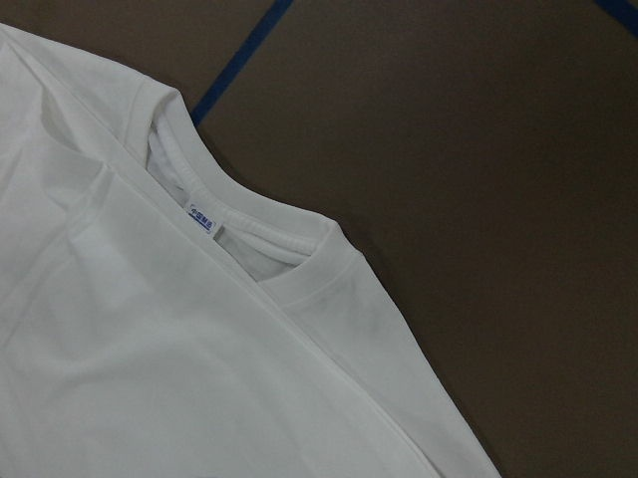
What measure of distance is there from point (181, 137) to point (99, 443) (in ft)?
0.794

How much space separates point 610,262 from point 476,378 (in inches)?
3.71

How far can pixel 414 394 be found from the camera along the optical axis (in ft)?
0.899

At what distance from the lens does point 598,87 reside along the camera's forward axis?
0.233 metres

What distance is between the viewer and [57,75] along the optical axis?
1.112 feet

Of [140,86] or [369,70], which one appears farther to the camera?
[140,86]

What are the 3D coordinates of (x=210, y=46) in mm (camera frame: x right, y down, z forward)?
(-71, -123, 297)

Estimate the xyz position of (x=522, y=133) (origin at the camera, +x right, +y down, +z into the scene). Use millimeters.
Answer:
(108, -55, 245)

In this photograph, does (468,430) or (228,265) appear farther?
(228,265)

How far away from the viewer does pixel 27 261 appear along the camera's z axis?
1.195 feet

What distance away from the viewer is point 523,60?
24.3 cm

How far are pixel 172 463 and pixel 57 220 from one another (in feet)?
0.655

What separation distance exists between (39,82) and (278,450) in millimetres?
319

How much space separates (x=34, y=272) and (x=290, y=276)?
21.8 centimetres

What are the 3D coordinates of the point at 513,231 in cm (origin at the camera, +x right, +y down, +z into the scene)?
(10.5, -0.3, 25.0)

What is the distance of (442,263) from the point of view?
26.2 centimetres

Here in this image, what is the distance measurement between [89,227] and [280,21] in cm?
20.1

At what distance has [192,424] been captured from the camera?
0.324m

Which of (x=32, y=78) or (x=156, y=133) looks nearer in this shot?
(x=156, y=133)

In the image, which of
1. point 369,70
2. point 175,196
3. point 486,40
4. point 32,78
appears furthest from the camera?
point 32,78

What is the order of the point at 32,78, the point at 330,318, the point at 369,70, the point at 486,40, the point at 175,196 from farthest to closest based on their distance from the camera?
1. the point at 32,78
2. the point at 175,196
3. the point at 330,318
4. the point at 369,70
5. the point at 486,40

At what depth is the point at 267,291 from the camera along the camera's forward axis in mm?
297

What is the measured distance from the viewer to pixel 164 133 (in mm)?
310
